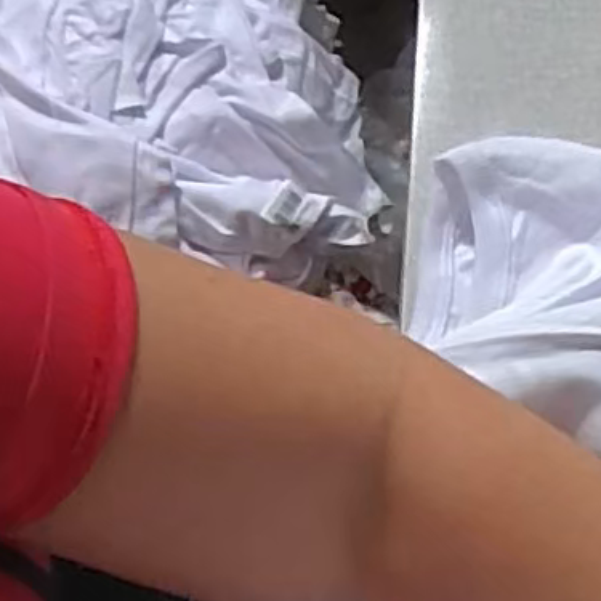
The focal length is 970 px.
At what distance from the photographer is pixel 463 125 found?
1.425ft

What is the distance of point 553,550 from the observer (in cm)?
28.1

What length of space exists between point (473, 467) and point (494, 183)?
0.486 feet

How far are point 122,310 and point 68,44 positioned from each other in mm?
450

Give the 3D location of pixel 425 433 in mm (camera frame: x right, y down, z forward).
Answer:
(37, 38, 284)

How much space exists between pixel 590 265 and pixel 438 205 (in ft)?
0.223

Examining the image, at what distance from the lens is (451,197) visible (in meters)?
0.400

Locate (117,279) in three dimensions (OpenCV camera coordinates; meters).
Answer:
(-0.046, -0.006, 0.261)

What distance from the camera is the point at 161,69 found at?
0.672 m

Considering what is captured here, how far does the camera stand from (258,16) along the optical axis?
720 mm

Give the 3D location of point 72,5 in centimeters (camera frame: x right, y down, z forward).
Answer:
(-15.2, -20.1, 66.8)

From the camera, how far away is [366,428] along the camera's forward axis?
11.11 inches

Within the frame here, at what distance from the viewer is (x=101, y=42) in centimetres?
66.0

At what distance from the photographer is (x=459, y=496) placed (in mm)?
283

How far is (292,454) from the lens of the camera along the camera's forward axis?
28.1 cm

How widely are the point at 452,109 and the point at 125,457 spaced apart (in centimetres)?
23.6
